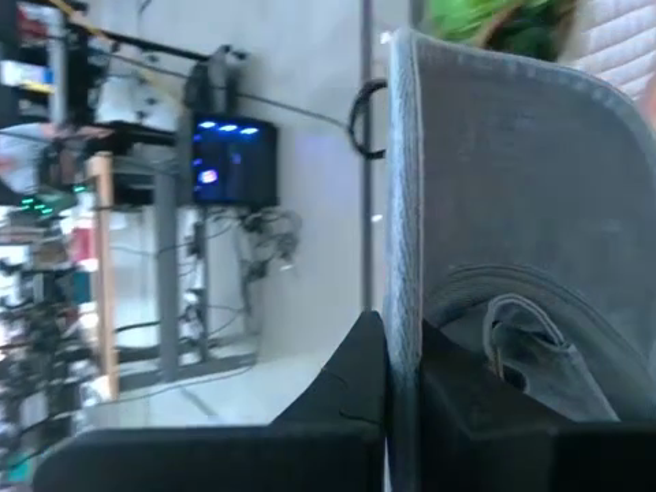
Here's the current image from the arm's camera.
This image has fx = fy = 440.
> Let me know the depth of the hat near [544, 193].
0.15 meters
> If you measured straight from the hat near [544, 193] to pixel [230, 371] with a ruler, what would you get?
2.94 meters
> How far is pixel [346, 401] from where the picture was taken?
0.06 meters
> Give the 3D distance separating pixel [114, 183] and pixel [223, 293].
1.00 meters
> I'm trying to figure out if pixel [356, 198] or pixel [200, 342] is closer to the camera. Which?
pixel [356, 198]
